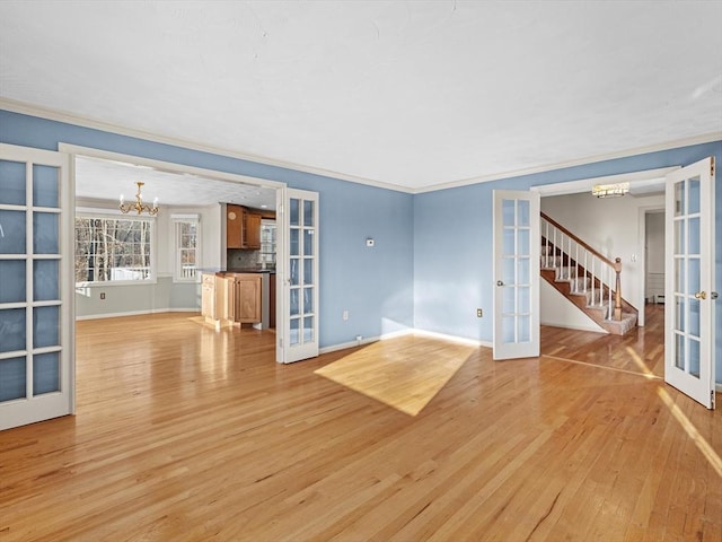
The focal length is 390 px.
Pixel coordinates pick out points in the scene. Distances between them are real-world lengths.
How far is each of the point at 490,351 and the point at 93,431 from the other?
14.5 ft

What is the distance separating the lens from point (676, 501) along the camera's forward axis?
6.67 ft

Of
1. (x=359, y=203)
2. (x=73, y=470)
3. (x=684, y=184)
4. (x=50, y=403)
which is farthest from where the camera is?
(x=359, y=203)

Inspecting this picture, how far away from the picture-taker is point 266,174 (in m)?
4.58

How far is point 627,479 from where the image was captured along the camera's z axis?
2242 millimetres

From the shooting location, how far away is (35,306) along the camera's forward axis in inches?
119

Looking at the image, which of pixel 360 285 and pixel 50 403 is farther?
pixel 360 285

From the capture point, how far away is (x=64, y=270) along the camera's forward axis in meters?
3.14

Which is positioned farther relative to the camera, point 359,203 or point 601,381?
point 359,203

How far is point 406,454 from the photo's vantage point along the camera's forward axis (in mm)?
2535

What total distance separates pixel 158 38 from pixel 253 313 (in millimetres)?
5399

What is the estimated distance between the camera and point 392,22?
6.38ft

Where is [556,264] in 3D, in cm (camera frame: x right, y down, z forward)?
(391, -12, 775)

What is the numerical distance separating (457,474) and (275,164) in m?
3.76

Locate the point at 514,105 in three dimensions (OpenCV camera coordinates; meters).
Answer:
(1.18, -1.27, 2.99)

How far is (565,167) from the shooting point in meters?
4.70

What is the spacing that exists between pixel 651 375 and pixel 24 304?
19.3 feet

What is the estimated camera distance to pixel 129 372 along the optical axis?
4.38 m

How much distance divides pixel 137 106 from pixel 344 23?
1.95 m

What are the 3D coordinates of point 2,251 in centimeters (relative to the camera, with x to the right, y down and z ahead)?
(-267, -15, 290)

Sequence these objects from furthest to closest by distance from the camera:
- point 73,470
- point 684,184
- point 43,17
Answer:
point 684,184 → point 73,470 → point 43,17

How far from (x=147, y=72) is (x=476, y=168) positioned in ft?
12.5

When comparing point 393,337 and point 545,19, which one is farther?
point 393,337
